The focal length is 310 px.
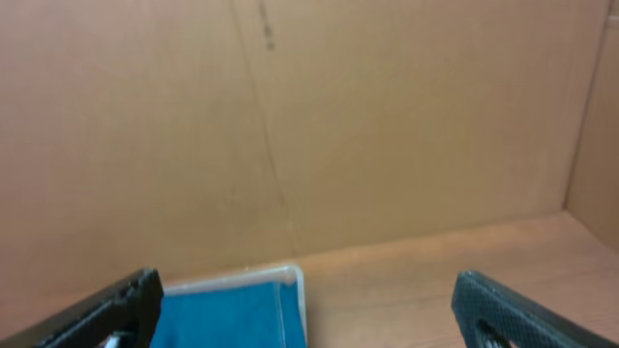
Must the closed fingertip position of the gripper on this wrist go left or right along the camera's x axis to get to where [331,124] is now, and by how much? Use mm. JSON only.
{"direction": "right", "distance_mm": 49}

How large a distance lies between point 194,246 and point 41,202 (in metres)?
0.348

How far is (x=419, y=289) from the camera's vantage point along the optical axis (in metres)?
0.650

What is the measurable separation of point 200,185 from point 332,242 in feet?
1.135

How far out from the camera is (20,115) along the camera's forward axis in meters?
0.593

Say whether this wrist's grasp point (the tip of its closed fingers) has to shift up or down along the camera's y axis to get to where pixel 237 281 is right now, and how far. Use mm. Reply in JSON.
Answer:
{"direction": "down", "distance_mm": 174}

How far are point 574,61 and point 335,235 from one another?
1.949ft

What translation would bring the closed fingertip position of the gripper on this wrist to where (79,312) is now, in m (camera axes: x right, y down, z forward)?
(-0.047, -0.006, -0.030)

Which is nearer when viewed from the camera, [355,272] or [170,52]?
[170,52]

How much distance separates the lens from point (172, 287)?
24.27 inches

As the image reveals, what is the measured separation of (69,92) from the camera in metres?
0.575

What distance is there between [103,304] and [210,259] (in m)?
0.788

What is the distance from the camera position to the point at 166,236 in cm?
76.0

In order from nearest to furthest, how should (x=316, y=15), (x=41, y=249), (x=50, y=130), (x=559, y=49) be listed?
1. (x=316, y=15)
2. (x=559, y=49)
3. (x=50, y=130)
4. (x=41, y=249)

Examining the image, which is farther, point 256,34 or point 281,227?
point 281,227

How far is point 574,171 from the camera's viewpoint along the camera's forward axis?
0.692m

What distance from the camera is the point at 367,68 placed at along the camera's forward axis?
572 mm

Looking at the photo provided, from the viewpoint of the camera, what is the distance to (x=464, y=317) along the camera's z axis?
89 millimetres

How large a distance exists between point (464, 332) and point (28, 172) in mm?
852

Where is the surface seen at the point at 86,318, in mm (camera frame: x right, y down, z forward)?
(-46, 30, 64)

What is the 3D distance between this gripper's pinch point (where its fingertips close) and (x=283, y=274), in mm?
528

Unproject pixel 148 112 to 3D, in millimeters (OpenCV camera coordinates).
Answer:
(-305, -116, 601)

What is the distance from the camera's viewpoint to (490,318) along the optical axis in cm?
7.7

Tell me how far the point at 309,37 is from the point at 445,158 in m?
0.383

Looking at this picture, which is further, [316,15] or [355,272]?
[355,272]

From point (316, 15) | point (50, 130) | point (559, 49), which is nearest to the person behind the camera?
point (316, 15)

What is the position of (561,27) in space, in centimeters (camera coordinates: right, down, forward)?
(44.8, -25.5, 54.6)
